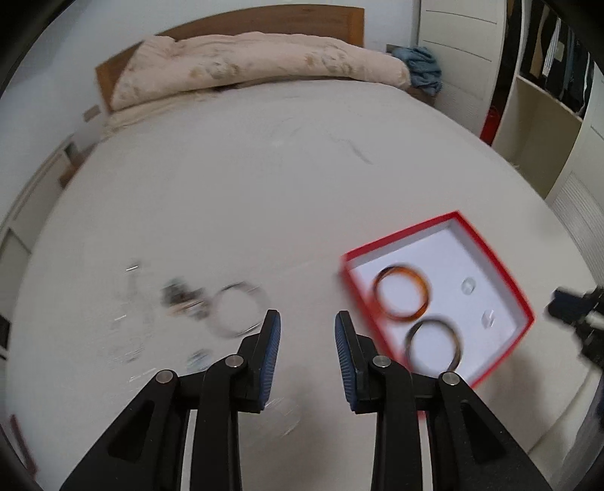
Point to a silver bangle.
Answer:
[238, 310]

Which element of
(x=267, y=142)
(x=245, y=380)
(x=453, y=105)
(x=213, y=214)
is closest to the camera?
(x=245, y=380)

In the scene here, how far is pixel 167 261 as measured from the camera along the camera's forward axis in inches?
11.92

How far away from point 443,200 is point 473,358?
0.928 ft

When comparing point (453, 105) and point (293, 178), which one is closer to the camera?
point (293, 178)

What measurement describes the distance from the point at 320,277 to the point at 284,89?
93.1 cm

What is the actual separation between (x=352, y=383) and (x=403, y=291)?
21.1cm

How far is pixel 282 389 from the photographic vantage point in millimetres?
205

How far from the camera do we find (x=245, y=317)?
0.829 feet

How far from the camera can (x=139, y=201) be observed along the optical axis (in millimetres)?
399

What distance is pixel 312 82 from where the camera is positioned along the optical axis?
2.949 ft

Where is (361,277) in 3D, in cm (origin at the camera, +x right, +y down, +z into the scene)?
(6.5, 2.7, 27.2)

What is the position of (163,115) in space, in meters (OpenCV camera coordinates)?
(-0.697, -0.680, 0.814)

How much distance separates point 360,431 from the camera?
17.6 centimetres

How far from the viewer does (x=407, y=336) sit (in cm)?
22.8

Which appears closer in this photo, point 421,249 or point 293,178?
point 421,249

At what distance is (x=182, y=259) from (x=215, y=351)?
5.89 inches

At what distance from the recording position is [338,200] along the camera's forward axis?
1.191 feet
